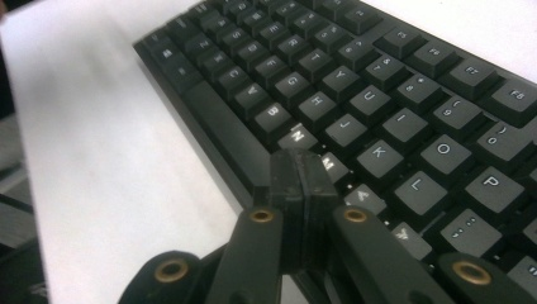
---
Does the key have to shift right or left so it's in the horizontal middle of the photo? left
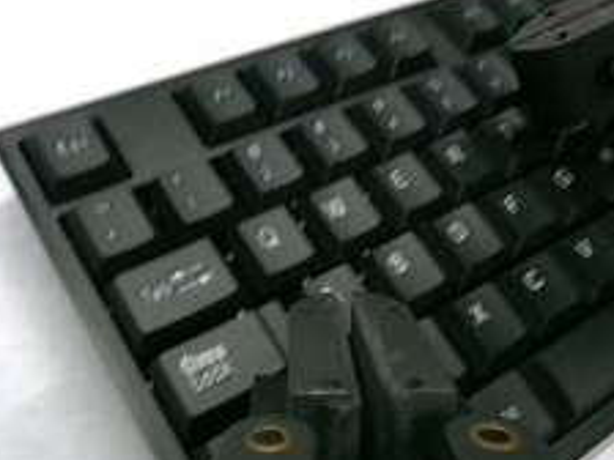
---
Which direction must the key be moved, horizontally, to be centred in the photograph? right
